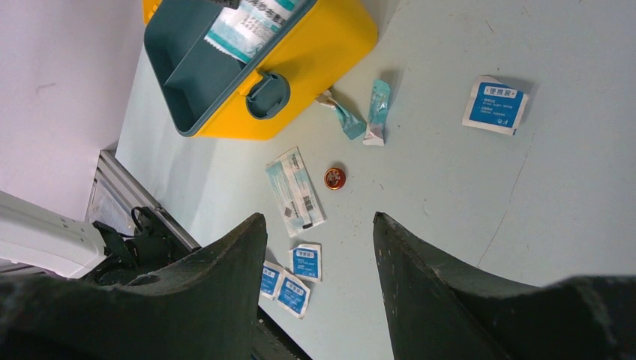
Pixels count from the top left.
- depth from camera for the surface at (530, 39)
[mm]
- The depth is 278 millimeters.
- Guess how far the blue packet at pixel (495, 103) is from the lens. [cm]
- 28.8 centimeters.
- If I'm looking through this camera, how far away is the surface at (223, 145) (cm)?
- That's 49.3 centimeters.
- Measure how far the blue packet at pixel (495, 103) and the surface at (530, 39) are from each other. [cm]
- Looks like 6.1 centimeters.
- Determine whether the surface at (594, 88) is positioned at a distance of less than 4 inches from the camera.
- no
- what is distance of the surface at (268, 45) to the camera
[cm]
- The depth is 27.1 centimeters.
